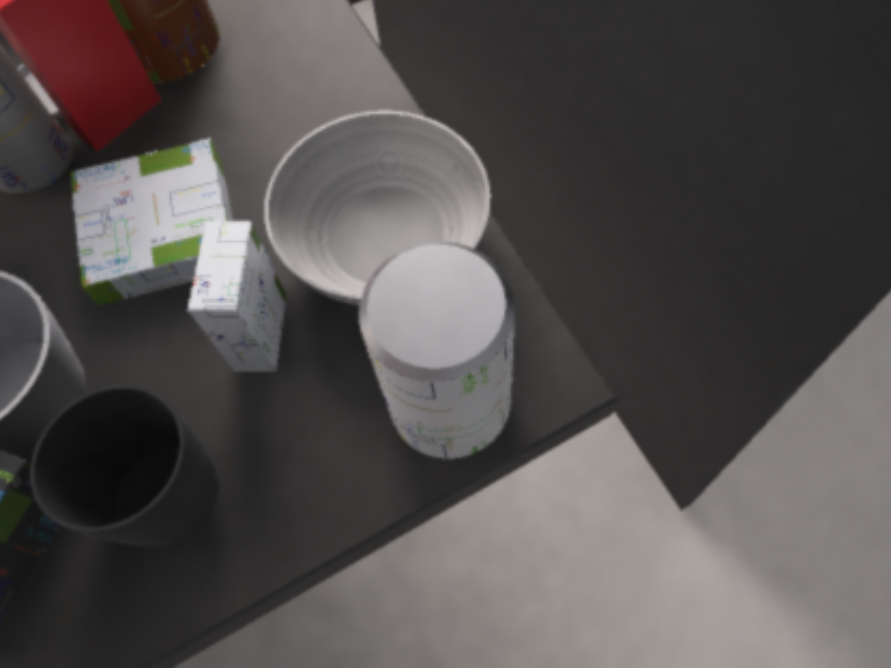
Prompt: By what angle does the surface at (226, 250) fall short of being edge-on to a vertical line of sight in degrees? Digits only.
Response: 90

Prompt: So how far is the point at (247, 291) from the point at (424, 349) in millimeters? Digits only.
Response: 122

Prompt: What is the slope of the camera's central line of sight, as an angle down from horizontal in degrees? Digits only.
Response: 65

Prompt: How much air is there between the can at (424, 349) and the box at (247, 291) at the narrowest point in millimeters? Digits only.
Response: 67

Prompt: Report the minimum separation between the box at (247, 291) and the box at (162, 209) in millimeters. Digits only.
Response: 18

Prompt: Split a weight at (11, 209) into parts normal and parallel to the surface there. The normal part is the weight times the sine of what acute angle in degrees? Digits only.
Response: 90

